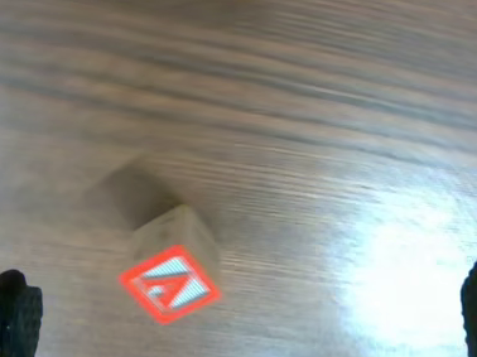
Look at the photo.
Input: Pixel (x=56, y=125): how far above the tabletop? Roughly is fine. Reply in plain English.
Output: It's 0 mm up.
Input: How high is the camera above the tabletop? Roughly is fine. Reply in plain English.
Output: It's 156 mm up.
